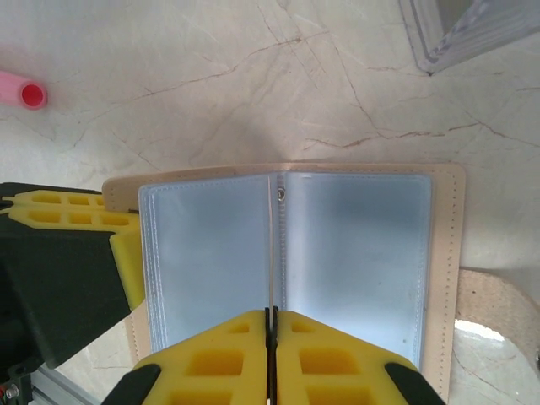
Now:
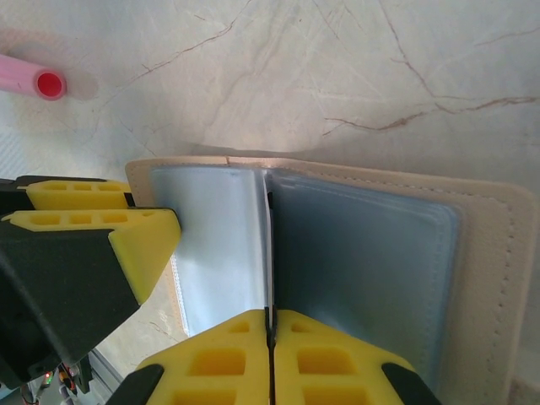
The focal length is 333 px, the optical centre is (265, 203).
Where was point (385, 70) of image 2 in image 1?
[347, 110]
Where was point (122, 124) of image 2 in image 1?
[115, 135]
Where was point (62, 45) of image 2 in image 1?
[47, 61]
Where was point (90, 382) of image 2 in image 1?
[30, 403]
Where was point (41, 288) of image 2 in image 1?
moved
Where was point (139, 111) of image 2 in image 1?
[136, 126]
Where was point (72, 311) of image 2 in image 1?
moved
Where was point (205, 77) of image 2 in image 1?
[208, 103]
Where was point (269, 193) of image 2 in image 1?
moved
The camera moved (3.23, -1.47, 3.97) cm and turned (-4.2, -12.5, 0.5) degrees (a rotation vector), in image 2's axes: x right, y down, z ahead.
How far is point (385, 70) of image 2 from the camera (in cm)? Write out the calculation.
Match in image 1: (347, 110)
Lens distortion: small
With the camera's turn undone = (347, 110) rotated by (4.2, 12.5, -0.5) degrees = (432, 73)
Parallax in x = 432 - 385 = 47 px
Pixels from centre = 432 - 265 = 167 px
Depth = (focal length * move right - pixels from centre * move ahead) / parallax = (333 * 3.23 - 167 * 3.97) / 47 = (1075.59 - 662.99) / 47 = 412.6 / 47 = 8.8 cm
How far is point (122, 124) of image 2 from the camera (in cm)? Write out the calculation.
Match in image 1: (115, 135)
Lens distortion: small
With the camera's turn undone = (115, 135) rotated by (4.2, 12.5, -0.5) degrees = (193, 116)
Parallax in x = 193 - 122 = 71 px
Pixels from centre = 193 - 265 = -72 px
Depth = (focal length * move right - pixels from centre * move ahead) / parallax = (333 * 3.23 - (-72) * 3.97) / 71 = (1075.59 - (-285.84)) / 71 = 1361.43 / 71 = 19.2 cm
